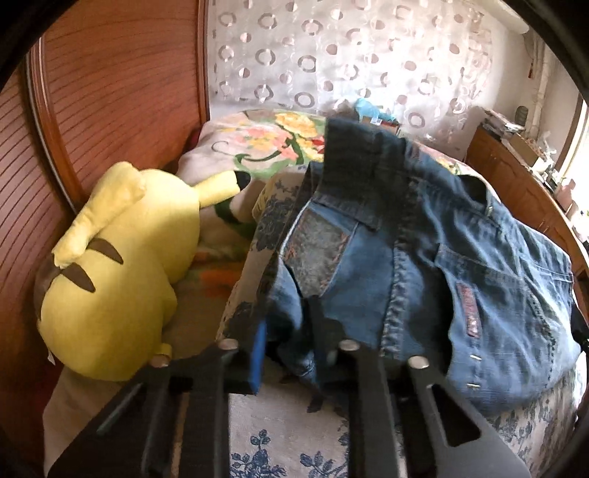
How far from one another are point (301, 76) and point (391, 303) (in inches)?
70.07

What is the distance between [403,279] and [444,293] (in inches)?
1.36

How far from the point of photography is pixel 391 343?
11.5 centimetres

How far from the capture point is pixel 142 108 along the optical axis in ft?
1.489

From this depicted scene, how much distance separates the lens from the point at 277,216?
193 mm

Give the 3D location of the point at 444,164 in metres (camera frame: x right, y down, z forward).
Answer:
(0.823, -0.443, 0.939)

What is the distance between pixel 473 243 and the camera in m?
0.145

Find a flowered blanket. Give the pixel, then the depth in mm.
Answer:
[265, 140], 719 mm

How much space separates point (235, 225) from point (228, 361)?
0.403 m

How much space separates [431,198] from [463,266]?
6.2 centimetres

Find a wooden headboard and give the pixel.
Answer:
(110, 92)

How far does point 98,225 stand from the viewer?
9.10 inches

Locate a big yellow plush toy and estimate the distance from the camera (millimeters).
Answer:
(118,276), 222 millimeters

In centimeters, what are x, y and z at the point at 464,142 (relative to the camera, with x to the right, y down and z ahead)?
(155.0, -93.2, 141.3)

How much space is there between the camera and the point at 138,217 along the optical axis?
0.272m

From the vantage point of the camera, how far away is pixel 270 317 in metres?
0.098

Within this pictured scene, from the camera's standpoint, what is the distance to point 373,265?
5.86 inches

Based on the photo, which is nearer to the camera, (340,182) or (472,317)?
(472,317)

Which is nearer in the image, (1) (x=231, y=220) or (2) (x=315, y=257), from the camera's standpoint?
(2) (x=315, y=257)

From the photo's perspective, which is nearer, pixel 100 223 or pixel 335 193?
pixel 335 193
